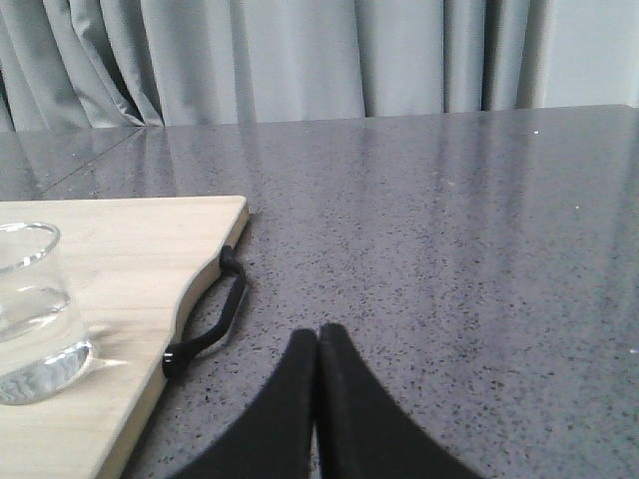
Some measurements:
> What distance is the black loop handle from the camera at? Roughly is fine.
23 centimeters
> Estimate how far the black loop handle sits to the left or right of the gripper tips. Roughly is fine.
left: 7 centimeters
